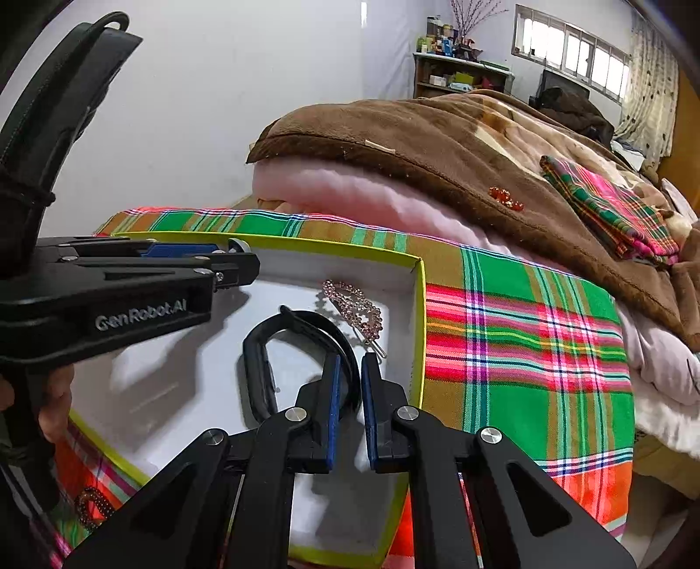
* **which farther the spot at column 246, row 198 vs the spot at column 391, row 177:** The spot at column 246, row 198
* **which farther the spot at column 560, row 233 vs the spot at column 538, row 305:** The spot at column 560, row 233
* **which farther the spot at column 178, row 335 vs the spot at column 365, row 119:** The spot at column 365, row 119
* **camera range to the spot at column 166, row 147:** 63.8 centimeters
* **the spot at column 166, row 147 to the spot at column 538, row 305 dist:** 100.0 centimeters
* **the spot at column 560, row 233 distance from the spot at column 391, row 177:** 22.7 centimeters
